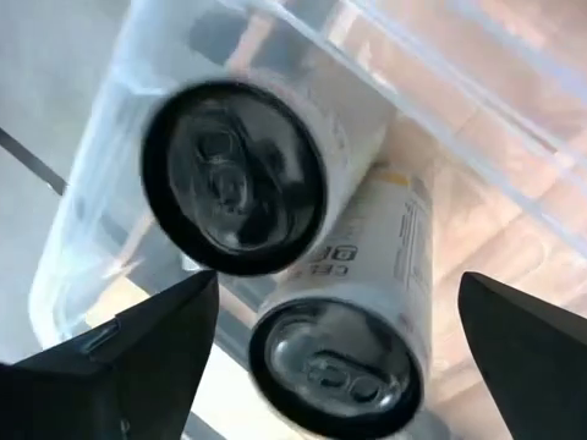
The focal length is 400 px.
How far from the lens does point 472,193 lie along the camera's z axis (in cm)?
24.3

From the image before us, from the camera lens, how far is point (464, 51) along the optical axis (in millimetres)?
217

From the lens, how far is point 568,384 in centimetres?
6.7

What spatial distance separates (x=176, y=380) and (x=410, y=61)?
21.1 centimetres

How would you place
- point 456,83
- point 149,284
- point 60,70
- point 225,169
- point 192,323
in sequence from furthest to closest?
1. point 60,70
2. point 149,284
3. point 456,83
4. point 225,169
5. point 192,323

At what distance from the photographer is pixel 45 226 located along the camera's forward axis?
1.378m

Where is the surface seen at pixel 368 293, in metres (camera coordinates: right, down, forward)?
(0.021, 0.021, 0.113)

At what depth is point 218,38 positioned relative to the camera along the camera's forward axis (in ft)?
0.851

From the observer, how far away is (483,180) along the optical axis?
238 millimetres

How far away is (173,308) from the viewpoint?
0.266 feet

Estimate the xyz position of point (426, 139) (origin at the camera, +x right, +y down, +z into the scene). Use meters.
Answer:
(0.080, -0.048, 0.240)

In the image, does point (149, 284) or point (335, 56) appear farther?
point (149, 284)

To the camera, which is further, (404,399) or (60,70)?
(60,70)

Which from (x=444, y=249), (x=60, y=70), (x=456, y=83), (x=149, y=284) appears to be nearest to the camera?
(x=456, y=83)

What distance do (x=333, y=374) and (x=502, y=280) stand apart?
18.5 centimetres

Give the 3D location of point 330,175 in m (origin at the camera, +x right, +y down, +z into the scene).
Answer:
(0.010, -0.012, 0.106)

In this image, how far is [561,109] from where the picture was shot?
8.38 inches

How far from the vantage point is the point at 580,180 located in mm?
222

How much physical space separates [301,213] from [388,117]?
150mm

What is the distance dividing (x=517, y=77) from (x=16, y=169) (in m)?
1.537

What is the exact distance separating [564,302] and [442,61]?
16.9 centimetres

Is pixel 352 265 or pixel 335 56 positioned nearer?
pixel 352 265

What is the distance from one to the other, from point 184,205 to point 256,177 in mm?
27
